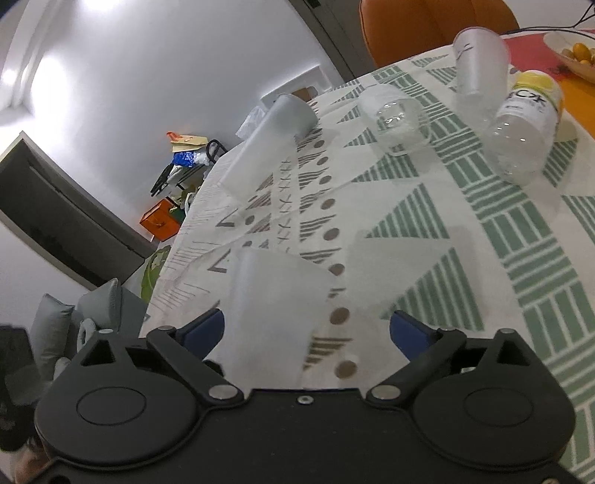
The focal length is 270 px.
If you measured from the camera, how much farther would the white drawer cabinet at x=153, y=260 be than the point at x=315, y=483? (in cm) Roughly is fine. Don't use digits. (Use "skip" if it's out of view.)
skip
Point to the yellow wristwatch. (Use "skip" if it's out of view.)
skip
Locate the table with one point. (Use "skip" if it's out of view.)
x=483, y=261
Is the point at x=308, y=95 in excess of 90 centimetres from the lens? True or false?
True
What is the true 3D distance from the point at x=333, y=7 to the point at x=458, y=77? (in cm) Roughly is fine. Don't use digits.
One hundred forty-seven centimetres
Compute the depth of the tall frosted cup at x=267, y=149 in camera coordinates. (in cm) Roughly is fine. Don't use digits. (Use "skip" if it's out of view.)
Forty centimetres
